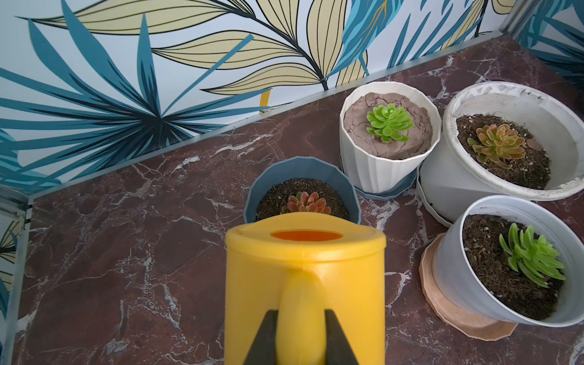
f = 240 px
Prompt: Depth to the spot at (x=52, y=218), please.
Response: ~17 inches

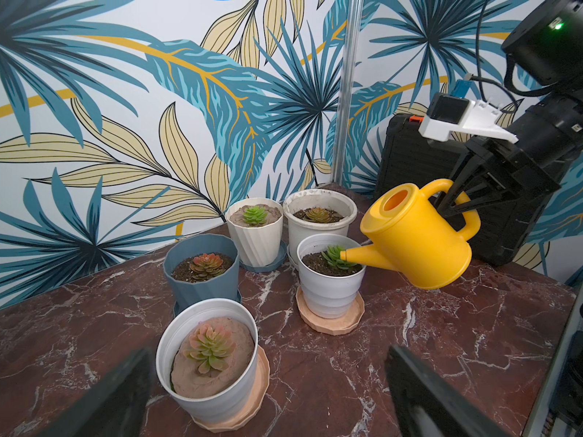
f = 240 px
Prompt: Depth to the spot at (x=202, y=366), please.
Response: ~12 inches

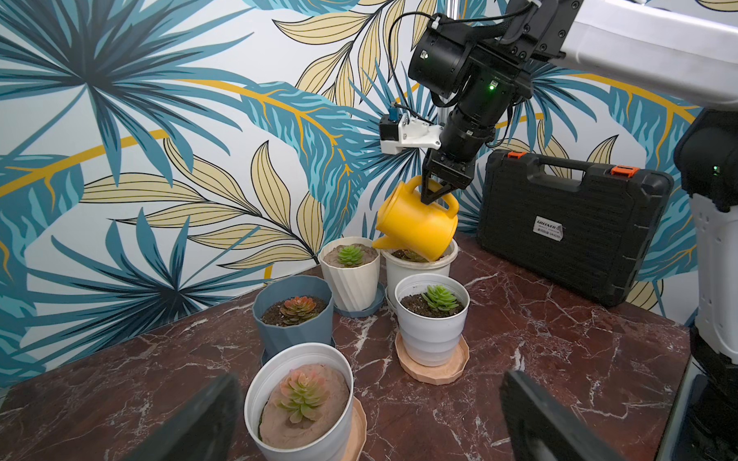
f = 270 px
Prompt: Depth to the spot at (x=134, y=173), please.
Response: ~21 inches

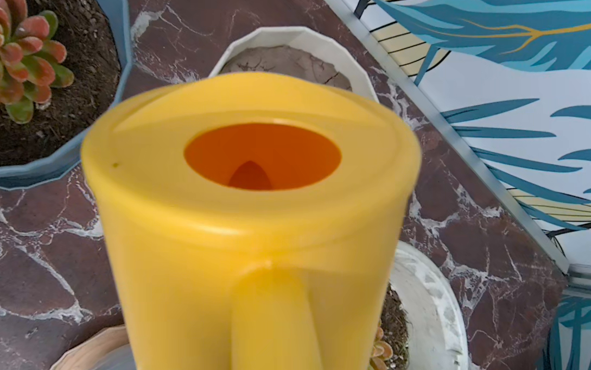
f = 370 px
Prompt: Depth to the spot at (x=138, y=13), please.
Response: ~12 inches

